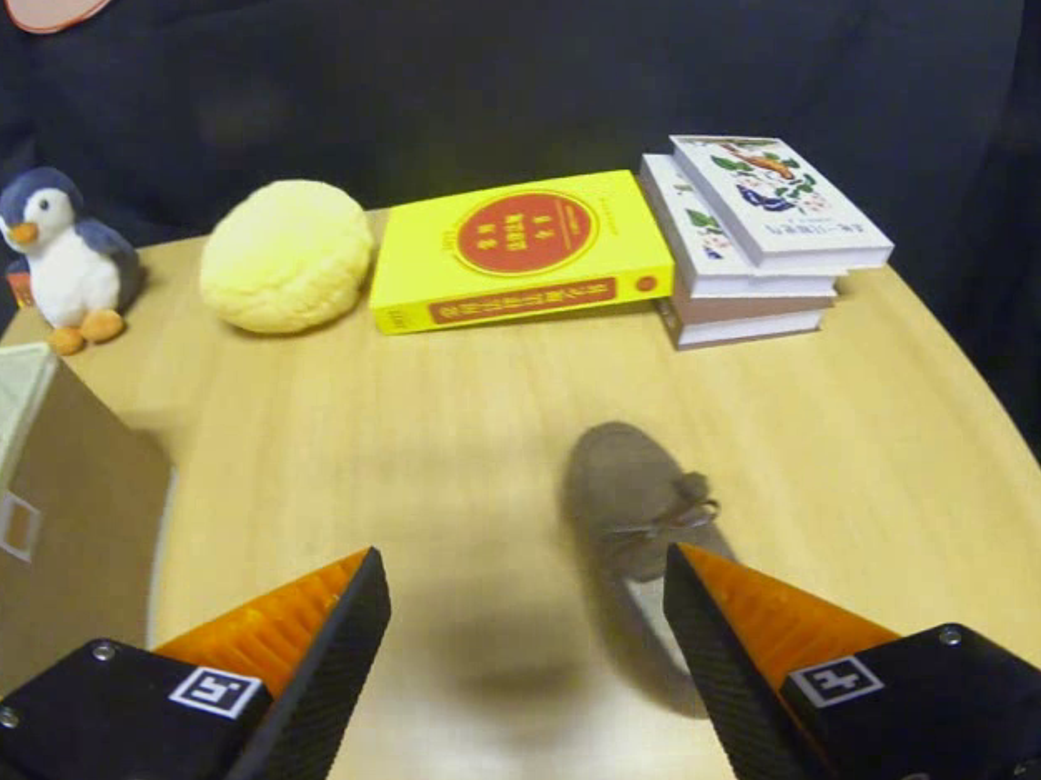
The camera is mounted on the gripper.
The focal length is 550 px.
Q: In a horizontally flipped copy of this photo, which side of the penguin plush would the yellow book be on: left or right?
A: left
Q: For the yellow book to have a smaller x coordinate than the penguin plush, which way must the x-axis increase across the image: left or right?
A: left
